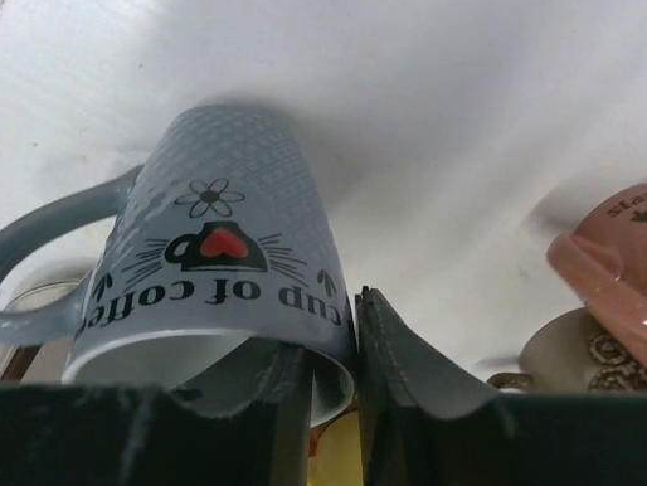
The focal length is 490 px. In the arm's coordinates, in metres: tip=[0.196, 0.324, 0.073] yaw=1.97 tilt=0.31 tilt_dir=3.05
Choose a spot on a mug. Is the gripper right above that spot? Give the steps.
Mug: at (218, 259)
Spot straight below the gripper: (334, 302)
Offset right in the picture ≈ -0.028 m
Offset up in the picture ≈ 0.038 m
Picture right, in the arm's axes = (cos(yaw), sin(yaw)) = (cos(1.97), sin(1.97)) = (-0.389, 0.921)
Picture up, in the arm's axes = (-sin(yaw), cos(yaw)) = (-0.921, -0.389)
Move = offset right × picture right + offset up × picture up = -0.028 × (-0.389, 0.921) + 0.038 × (-0.921, -0.389) = (-0.024, -0.041) m
Goal = tip + move = (0.196, 0.324) + (-0.024, -0.041) = (0.172, 0.283) m
Distance to move = √((-0.024)² + (-0.041)²) = 0.048 m
Lined up (within 0.02 m)? 0.048 ≥ 0.02, so no
